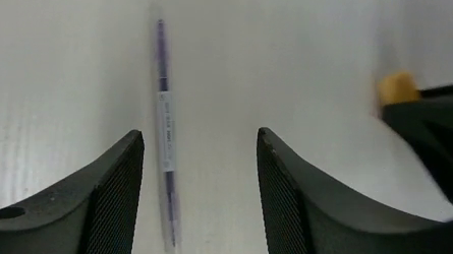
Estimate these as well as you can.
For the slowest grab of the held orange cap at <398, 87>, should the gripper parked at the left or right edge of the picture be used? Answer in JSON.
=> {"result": "left"}
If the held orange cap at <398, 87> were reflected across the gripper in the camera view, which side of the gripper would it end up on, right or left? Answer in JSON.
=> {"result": "left"}
